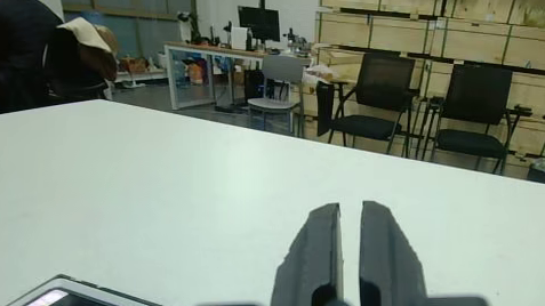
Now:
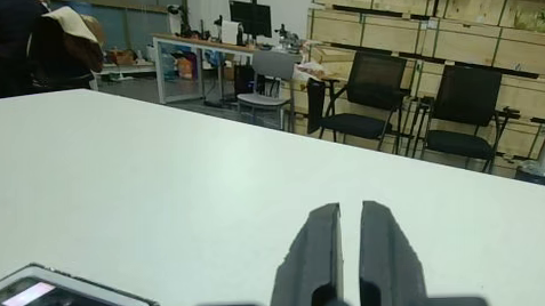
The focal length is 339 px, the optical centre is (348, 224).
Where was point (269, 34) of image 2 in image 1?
[277, 39]
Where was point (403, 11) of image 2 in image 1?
[411, 12]
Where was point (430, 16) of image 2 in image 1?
[438, 16]
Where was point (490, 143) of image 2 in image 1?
[502, 141]
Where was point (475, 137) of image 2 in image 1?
[486, 136]
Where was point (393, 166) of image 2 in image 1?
[399, 168]
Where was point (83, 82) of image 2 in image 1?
[98, 91]
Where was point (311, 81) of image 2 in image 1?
[320, 84]
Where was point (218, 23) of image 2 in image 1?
[228, 29]
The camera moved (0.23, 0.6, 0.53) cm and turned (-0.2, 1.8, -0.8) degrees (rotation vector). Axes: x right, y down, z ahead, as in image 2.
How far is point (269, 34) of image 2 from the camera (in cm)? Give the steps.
Match in image 1: (277, 39)
Lens distortion: small
With the camera's turn undone = (277, 39) rotated by (0.2, -1.8, 0.8) degrees = (268, 35)
Parallax in x = 268 - 269 = -1 px, too small to triangulate
Depth ≈ 364.7 cm
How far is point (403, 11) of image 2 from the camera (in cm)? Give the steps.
Match in image 1: (411, 12)
Lens distortion: small
With the camera's turn undone = (411, 12) rotated by (0.2, -1.8, 0.8) degrees = (403, 12)
Parallax in y = 12 - 11 = 1 px, too small to triangulate
Depth ≈ 263.1 cm
